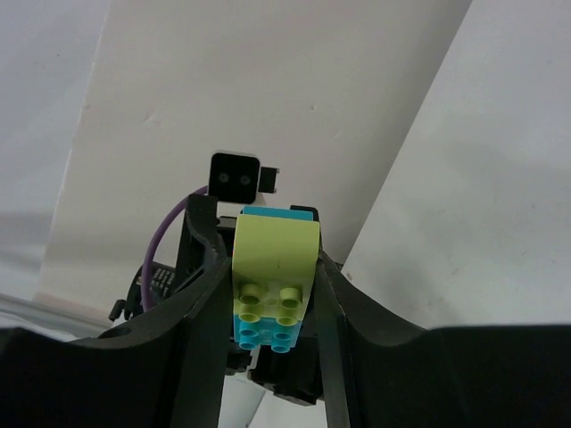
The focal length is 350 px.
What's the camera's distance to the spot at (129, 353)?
about 4.9 centimetres
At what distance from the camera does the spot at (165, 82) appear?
about 61.1 centimetres
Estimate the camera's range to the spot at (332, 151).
about 68.9 centimetres
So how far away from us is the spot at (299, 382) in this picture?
about 41.1 centimetres
